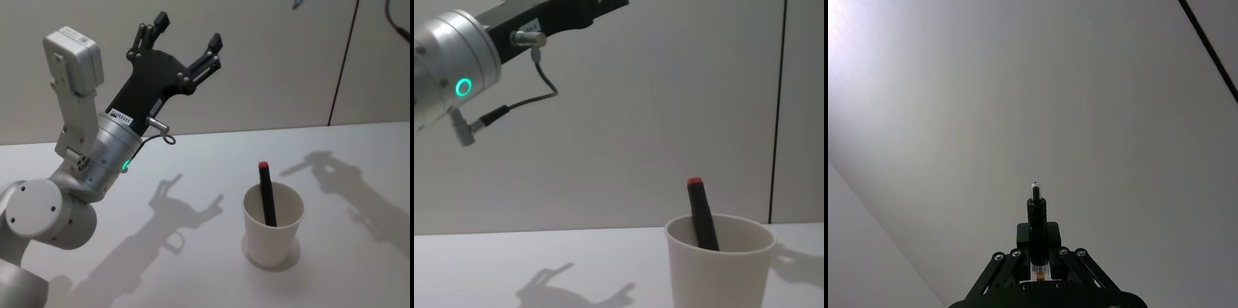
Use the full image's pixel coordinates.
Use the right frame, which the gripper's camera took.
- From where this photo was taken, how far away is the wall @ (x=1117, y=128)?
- approx. 279 millimetres
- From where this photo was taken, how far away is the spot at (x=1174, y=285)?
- approx. 341 millimetres
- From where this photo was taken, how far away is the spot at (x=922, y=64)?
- approx. 387 millimetres
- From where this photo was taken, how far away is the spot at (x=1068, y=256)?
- approx. 141 millimetres
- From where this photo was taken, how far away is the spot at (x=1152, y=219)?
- approx. 311 millimetres
